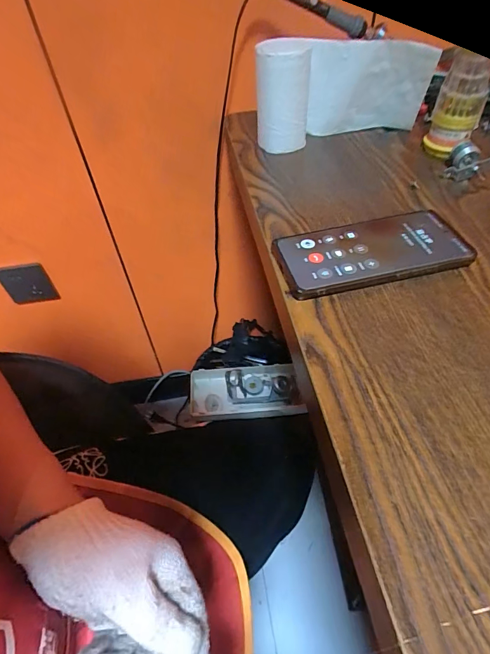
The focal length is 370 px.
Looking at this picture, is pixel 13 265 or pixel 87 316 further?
pixel 87 316

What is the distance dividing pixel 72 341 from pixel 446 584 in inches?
32.68

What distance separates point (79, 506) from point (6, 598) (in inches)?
2.99

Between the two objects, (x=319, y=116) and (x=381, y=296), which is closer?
(x=381, y=296)

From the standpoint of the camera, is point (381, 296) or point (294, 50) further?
point (294, 50)

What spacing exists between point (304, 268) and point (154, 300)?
2.195 feet

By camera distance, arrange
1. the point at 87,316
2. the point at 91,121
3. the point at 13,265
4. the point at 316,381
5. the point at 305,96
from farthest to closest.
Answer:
the point at 87,316, the point at 13,265, the point at 91,121, the point at 305,96, the point at 316,381

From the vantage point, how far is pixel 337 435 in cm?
23.0

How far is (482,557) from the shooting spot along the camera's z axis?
0.611ft

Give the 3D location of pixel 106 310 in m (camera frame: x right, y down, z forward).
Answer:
(-0.314, -0.038, 0.850)

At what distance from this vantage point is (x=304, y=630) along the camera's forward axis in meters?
0.724

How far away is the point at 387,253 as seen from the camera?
31.4cm

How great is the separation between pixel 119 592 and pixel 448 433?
0.231 meters

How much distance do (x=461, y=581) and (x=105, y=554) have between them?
215 mm

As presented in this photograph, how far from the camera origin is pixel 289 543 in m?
0.793

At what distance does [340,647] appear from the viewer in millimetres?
707

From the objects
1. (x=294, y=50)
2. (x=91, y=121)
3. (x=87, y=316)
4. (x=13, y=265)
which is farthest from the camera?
(x=87, y=316)

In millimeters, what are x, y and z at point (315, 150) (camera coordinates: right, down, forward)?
(85, -211, 450)

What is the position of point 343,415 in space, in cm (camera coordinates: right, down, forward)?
(6.3, 5.6, 23.9)

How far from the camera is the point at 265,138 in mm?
443

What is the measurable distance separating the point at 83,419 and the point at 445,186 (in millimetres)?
518

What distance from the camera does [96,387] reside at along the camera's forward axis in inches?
20.67

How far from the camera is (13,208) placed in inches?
25.24
